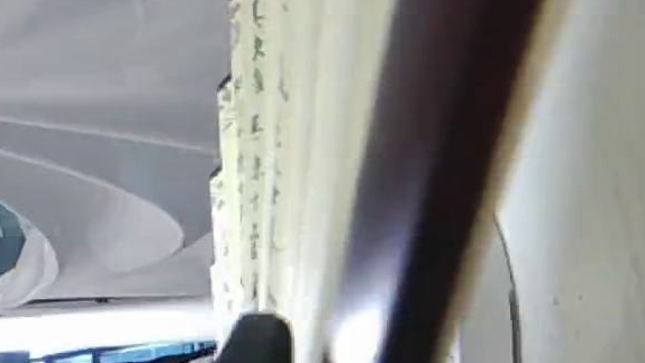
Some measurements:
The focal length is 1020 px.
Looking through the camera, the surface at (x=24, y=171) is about 2.387 m away.
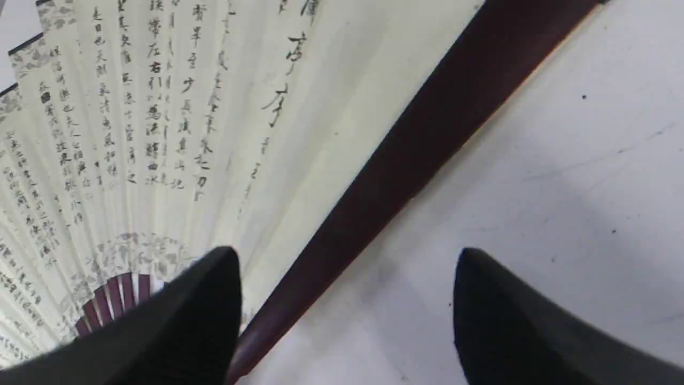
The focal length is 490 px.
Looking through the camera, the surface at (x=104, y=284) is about 0.294 m away.
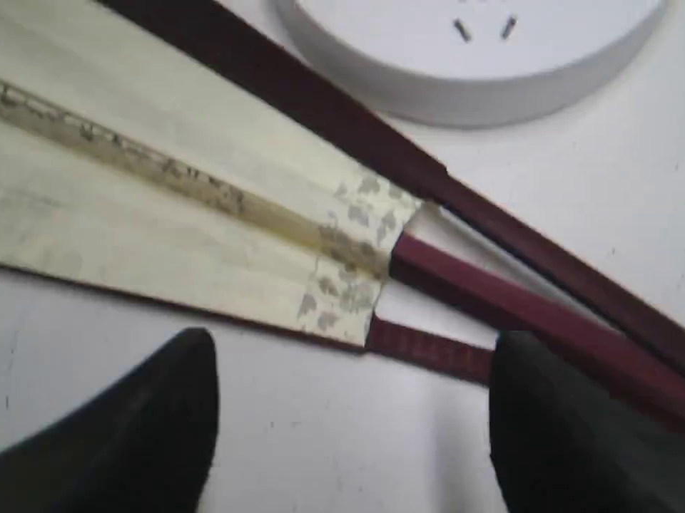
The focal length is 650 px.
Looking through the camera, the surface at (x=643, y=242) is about 0.205 m away.
